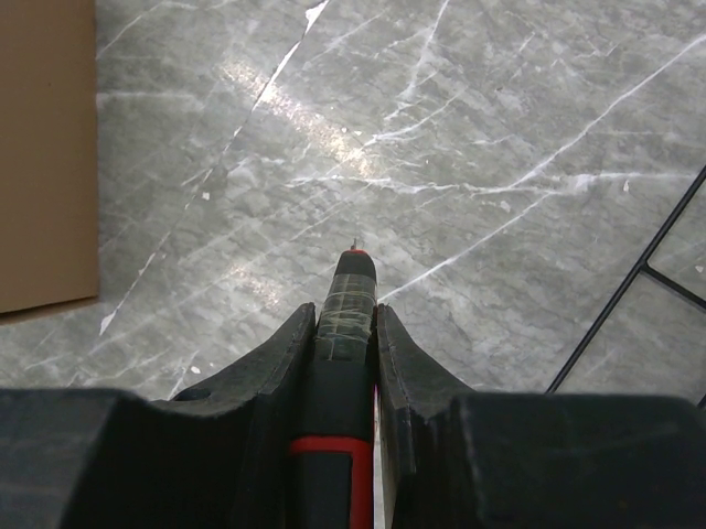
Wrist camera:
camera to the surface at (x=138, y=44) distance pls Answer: Roughly 35 centimetres
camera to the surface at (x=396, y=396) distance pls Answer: Roughly 8 centimetres
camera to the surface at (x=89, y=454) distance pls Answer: Roughly 3 centimetres
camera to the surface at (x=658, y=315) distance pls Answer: Roughly 31 centimetres
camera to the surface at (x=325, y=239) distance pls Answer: Roughly 34 centimetres
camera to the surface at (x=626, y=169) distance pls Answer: Roughly 31 centimetres
